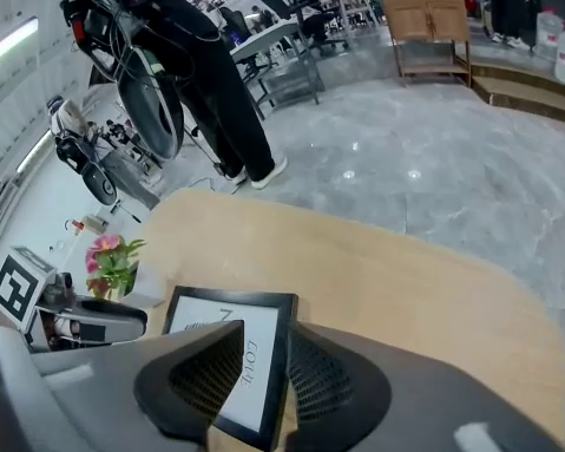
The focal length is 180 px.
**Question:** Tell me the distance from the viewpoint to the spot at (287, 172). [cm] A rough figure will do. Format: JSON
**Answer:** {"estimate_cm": 111}

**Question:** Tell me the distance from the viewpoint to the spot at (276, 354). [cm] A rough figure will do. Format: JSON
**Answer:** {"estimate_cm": 15}

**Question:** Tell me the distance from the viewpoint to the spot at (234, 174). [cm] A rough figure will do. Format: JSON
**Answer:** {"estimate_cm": 122}

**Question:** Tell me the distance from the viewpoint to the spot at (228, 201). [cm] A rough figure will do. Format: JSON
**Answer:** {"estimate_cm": 34}

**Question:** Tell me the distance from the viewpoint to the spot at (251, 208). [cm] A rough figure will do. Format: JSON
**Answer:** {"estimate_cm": 30}

